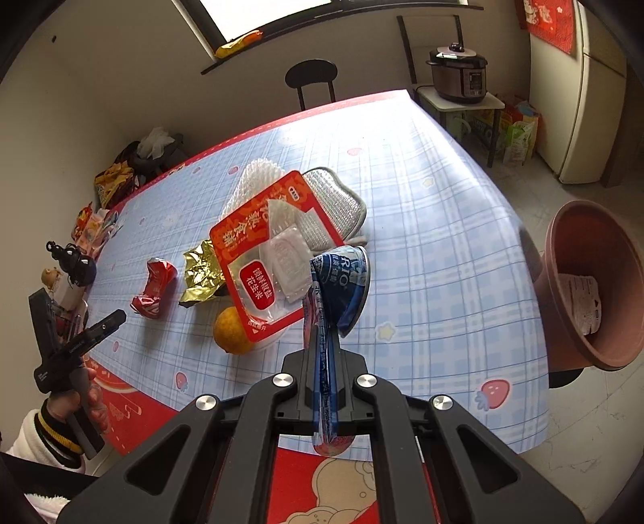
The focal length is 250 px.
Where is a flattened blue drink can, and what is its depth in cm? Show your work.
Pixel: (340, 290)
Endpoints: (322, 297), (369, 284)
Apparent span = sqrt((369 - 322)**2 + (297 - 284)**2) = 49 px
Real span ~ 2.2 cm
Distance from the camera = focal length * real span / apparent span = 250 * 2.2 / 49 = 11.2 cm
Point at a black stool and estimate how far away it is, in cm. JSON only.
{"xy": [312, 77], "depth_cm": 78.5}
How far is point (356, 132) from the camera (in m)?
0.397
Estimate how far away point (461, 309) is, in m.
0.191
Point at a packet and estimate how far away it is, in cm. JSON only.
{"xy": [266, 258], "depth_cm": 24.7}
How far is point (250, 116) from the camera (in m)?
1.191
